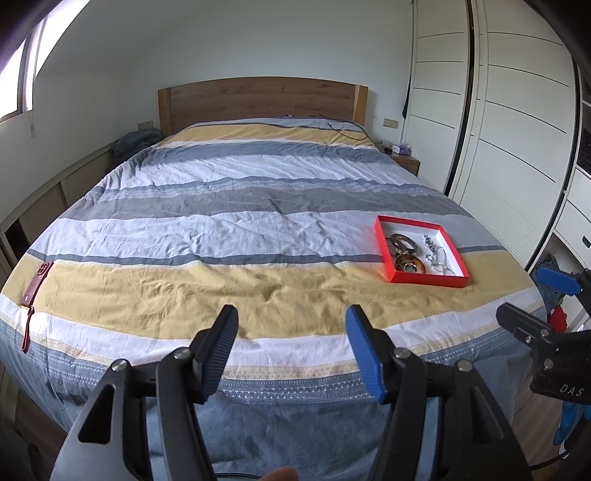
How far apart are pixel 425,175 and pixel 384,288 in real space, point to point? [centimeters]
181.0 cm
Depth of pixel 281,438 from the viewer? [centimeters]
18.5 cm
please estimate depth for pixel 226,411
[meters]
0.201 m
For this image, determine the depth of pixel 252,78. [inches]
57.8 in
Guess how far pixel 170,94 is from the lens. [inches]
55.4 in
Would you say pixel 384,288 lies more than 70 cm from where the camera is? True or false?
False
